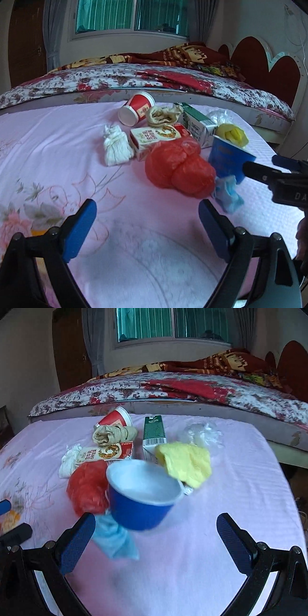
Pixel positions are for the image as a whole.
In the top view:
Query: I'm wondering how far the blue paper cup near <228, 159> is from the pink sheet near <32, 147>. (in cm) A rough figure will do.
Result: 38 centimetres
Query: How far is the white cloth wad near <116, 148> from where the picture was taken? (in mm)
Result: 227 millimetres
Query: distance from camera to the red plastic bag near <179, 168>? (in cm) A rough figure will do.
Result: 18 centimetres
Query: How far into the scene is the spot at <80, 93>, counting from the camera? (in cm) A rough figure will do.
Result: 47 centimetres
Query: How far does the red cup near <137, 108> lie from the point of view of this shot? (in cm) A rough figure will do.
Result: 32 centimetres
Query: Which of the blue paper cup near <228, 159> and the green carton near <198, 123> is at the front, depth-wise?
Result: The blue paper cup
